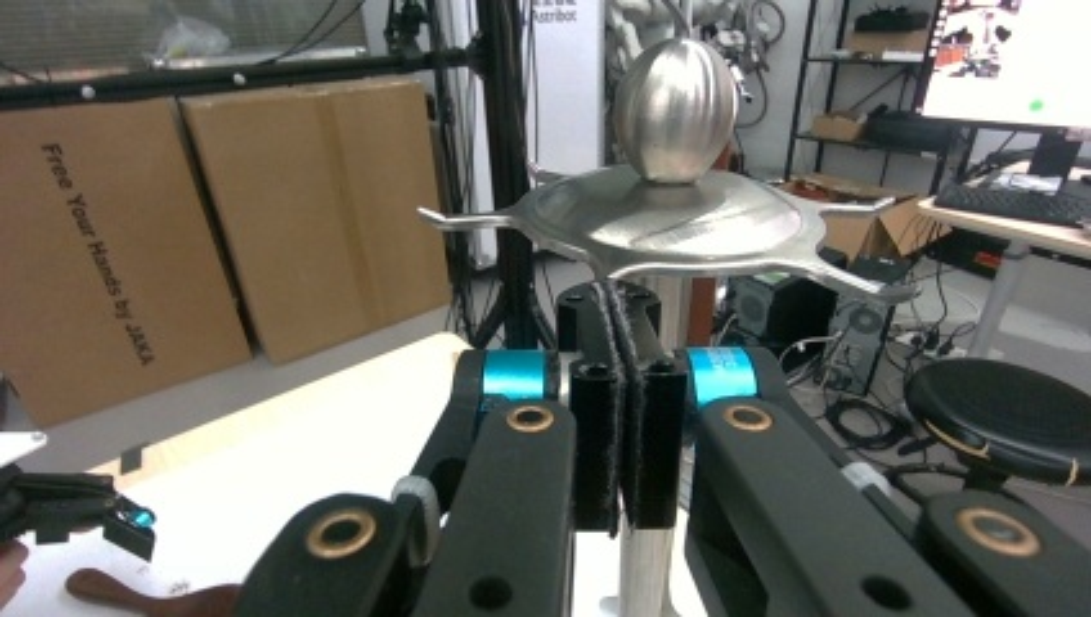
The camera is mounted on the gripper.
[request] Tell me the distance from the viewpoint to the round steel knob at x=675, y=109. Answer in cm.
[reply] Roughly 13.8 cm.
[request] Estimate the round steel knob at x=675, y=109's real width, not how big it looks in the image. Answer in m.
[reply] Roughly 0.031 m.
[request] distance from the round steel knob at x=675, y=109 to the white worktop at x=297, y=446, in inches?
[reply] Roughly 25.5 in.
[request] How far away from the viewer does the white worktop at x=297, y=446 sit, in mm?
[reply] Roughly 657 mm.
